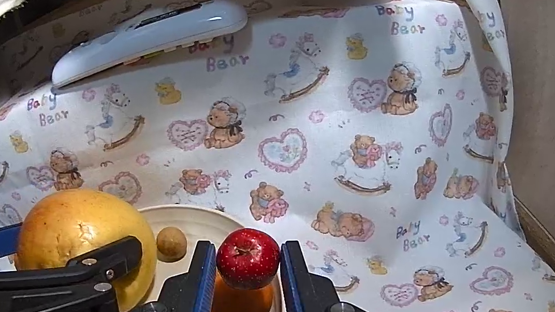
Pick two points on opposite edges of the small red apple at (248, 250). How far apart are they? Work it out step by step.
Real span ≈ 2.5 cm
Edge pixels: (248, 228), (248, 289)
Span in pixels = 289 − 228 = 61 px
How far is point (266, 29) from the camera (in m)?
0.188
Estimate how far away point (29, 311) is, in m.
0.084
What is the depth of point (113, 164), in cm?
22.6
